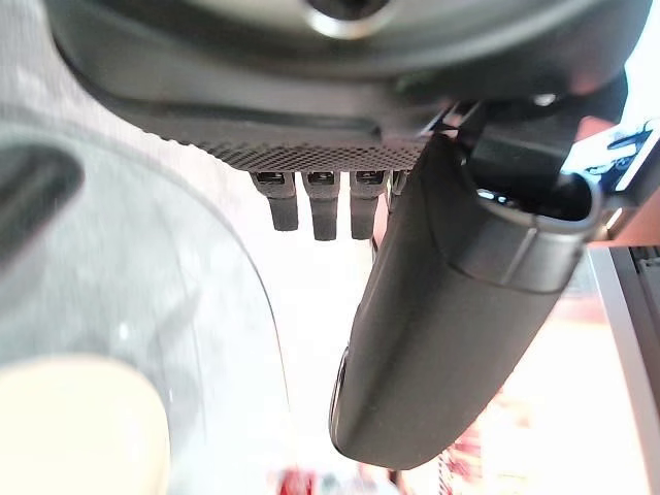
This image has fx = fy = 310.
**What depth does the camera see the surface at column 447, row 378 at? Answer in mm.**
68 millimeters

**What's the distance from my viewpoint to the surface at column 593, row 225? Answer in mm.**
51 millimeters

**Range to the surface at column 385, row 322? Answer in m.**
0.067 meters

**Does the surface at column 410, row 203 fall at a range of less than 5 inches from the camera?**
Yes

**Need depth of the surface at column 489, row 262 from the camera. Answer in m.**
0.050 meters

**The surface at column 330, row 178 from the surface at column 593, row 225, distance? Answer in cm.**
10.8 centimeters

